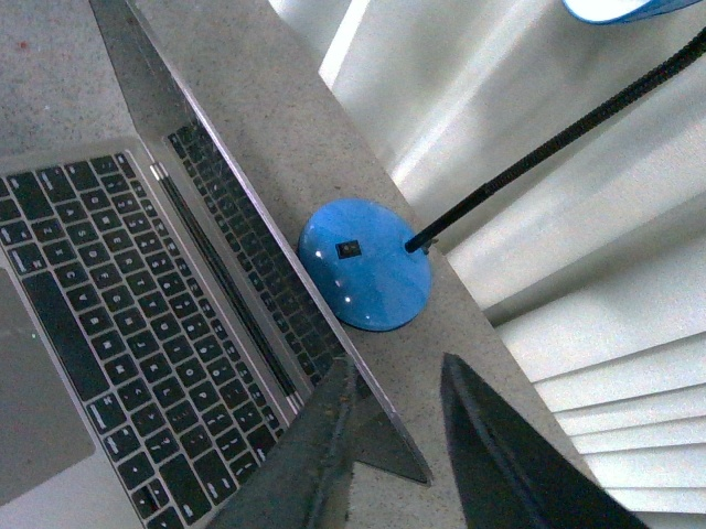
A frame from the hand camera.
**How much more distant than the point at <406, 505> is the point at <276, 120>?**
12.4 centimeters.

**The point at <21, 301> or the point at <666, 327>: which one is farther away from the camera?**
The point at <666, 327>.

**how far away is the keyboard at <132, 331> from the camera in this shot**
30.1 centimeters.

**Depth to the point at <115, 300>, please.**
30.5 centimeters.

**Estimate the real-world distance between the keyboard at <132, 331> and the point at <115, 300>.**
2.6 centimeters.

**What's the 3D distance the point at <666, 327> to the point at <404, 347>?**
21.0 centimeters.

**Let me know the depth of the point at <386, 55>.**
46.5 centimeters.

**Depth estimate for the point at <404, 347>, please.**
41.0 centimeters.

